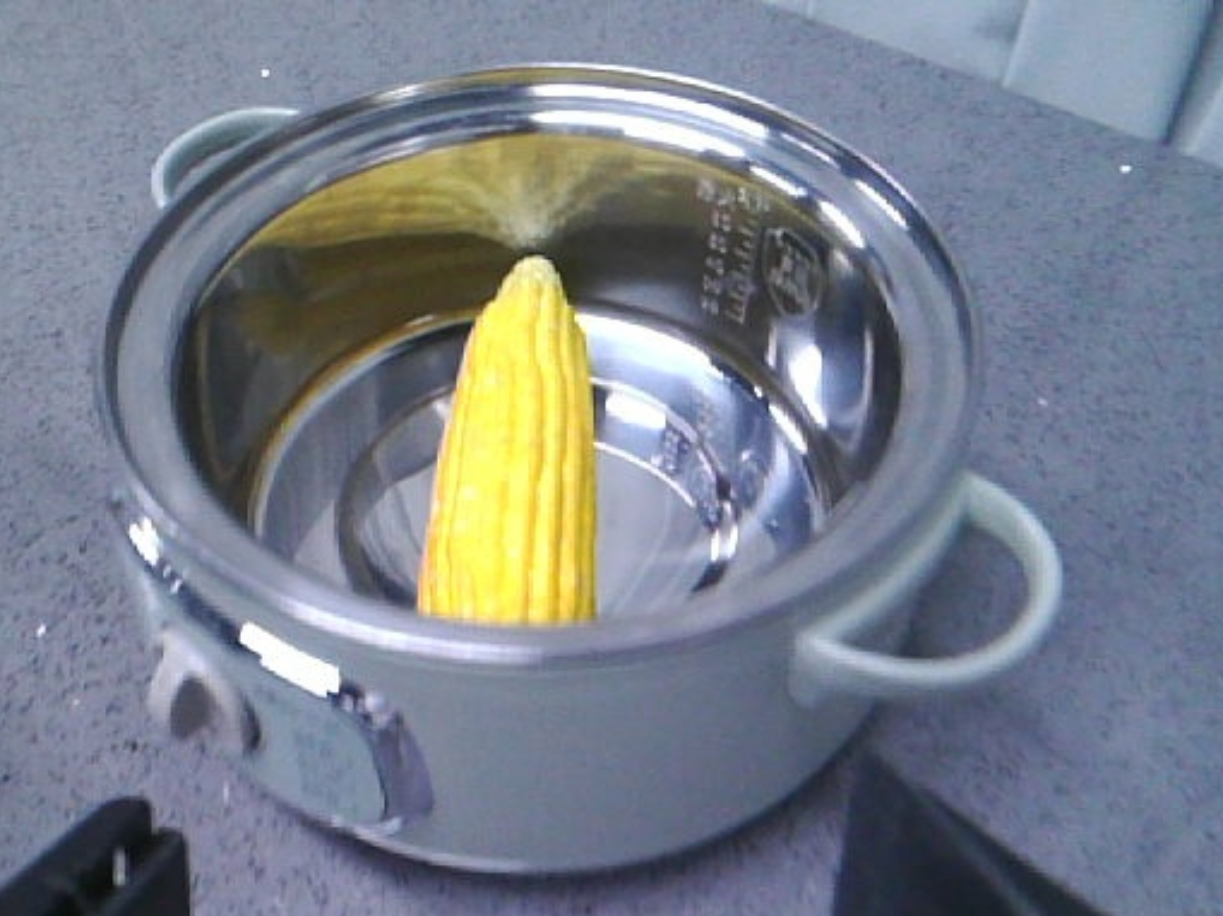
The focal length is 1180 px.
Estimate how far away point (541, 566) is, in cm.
32.3
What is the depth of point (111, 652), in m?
0.423
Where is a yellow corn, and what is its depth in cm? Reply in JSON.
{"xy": [508, 558], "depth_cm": 32.3}
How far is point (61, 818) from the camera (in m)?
0.385
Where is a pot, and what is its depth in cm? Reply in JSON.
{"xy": [770, 299], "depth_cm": 38.3}
